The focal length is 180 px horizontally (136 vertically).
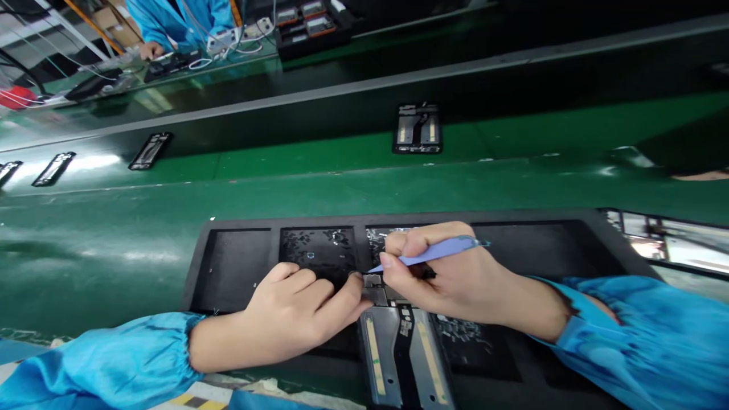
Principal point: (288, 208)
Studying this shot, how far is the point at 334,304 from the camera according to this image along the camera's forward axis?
157 mm

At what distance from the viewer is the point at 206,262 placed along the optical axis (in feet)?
0.950

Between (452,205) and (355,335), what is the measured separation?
0.251 m

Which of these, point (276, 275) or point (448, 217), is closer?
point (276, 275)

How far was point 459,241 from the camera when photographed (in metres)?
0.107

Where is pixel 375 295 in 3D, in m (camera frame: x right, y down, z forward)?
(0.095, 0.127, 0.198)

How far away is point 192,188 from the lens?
1.288 ft

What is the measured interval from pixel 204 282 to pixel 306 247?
172mm

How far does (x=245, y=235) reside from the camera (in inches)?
11.78

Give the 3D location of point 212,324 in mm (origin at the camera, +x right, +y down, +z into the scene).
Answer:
(-83, 165, 195)

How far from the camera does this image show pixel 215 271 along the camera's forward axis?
0.916 ft

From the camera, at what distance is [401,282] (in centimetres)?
14.1

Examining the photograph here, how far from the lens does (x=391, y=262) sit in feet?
0.498

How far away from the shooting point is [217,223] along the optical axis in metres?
0.298

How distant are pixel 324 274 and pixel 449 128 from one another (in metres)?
0.401

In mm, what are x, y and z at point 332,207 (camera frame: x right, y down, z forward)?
(71, -1, 293)

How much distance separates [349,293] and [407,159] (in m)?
0.306

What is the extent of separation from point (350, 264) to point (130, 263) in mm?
393

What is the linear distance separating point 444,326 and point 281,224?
23.7 cm
